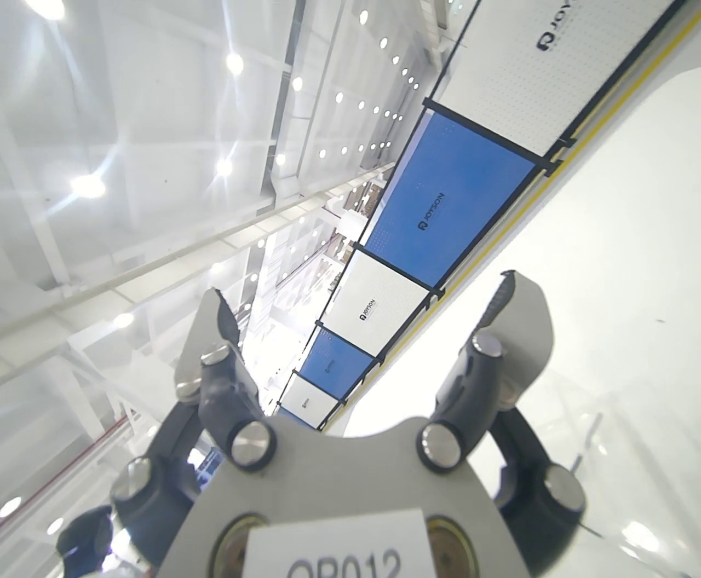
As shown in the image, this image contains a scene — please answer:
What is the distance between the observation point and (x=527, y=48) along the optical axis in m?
1.465

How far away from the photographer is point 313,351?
3.902m

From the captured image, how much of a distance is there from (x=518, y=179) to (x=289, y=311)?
814.2 centimetres

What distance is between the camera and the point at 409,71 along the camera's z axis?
9.259 m

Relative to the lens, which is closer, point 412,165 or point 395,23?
point 412,165

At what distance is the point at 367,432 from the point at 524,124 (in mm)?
2106

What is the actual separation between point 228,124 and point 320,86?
3394 mm

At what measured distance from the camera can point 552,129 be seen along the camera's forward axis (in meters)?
1.635

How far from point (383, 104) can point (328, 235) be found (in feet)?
18.221

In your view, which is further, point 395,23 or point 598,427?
point 395,23

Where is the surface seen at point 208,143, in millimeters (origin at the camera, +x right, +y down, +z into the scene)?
(-3916, -3646, 6633)

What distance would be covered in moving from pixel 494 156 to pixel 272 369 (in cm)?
833.0

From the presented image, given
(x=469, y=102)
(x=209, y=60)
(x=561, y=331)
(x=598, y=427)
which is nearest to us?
(x=598, y=427)

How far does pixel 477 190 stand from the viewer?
209.1 centimetres

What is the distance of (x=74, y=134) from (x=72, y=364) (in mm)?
4386

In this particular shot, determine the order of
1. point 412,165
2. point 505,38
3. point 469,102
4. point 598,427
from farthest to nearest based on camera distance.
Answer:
1. point 412,165
2. point 469,102
3. point 505,38
4. point 598,427

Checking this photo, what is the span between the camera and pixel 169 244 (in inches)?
279.23

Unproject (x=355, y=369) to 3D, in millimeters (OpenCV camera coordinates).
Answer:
(45, 1408, 3805)

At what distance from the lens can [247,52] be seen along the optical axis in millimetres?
6190

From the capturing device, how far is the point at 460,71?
5.386ft

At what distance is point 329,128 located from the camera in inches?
368.74

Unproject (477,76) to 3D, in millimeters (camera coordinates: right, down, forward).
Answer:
(818, -1325, 1624)

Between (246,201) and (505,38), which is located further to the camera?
(246,201)
